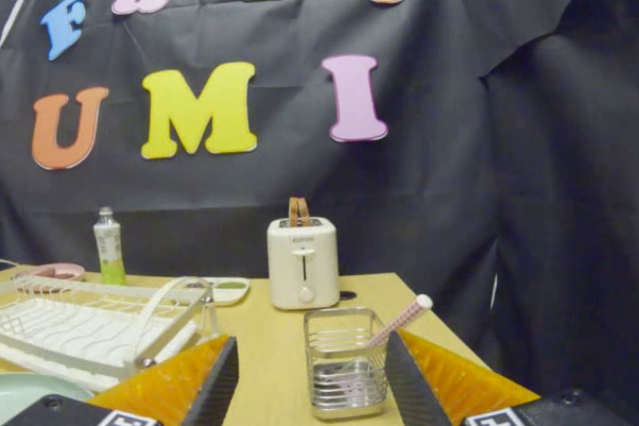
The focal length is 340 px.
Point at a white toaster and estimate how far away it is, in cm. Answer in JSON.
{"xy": [301, 246], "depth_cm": 54.2}
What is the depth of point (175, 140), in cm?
86.1
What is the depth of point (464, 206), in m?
0.885
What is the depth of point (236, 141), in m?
0.872
